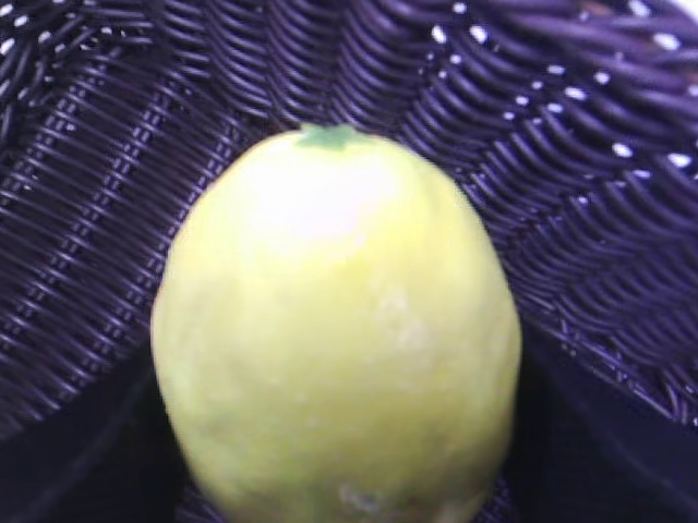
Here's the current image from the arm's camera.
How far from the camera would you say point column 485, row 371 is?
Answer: 8.1 cm
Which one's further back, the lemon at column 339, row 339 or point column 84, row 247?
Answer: Point column 84, row 247
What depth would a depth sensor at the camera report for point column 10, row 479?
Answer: 6.1 cm
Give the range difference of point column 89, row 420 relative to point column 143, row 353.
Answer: -2.1 cm
